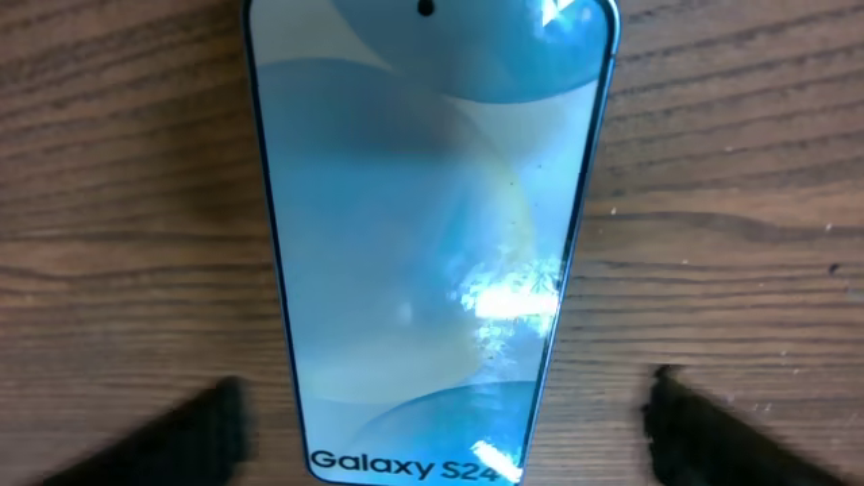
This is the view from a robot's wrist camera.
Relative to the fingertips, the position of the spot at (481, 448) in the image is lower.
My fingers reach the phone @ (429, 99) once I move 0.000 m right, 0.059 m up and 0.023 m forward.
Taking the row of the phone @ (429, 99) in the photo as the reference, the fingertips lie below it.
